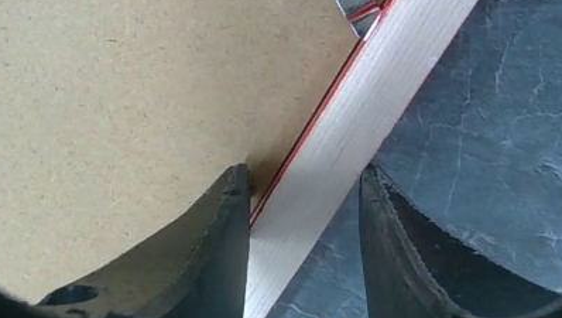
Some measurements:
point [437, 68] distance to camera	6in
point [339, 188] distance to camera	6in
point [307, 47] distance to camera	6in
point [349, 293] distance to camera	7in
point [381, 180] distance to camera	5in
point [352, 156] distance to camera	6in
